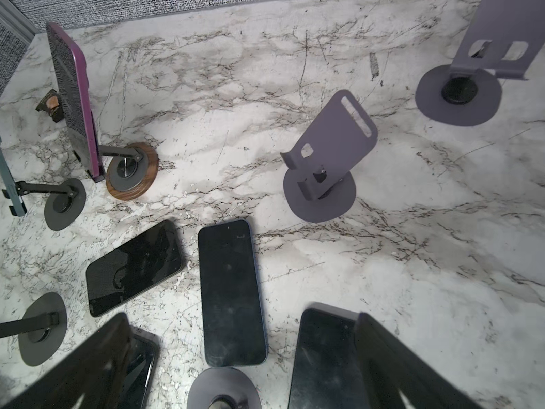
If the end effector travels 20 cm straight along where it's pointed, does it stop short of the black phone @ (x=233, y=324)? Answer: no
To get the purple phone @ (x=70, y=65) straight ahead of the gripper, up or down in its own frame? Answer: up
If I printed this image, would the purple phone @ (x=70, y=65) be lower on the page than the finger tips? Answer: no
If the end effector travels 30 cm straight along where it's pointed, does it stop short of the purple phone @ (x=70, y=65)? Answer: no
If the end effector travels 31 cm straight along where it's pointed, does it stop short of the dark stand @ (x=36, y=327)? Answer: no
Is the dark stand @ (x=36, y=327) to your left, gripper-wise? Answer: yes
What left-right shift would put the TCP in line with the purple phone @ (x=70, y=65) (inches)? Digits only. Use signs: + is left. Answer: +6.9
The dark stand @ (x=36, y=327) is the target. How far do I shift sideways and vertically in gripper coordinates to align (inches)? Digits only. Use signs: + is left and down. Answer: (+10.9, +7.4)
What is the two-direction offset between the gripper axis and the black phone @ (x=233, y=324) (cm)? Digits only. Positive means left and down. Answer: (+1.4, +14.4)
